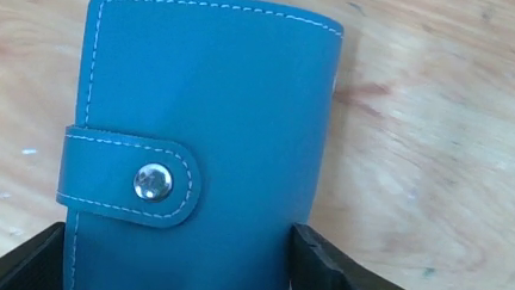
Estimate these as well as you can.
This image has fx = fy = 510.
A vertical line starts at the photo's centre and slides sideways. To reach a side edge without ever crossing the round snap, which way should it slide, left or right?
Right.
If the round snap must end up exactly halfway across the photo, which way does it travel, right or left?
Right.
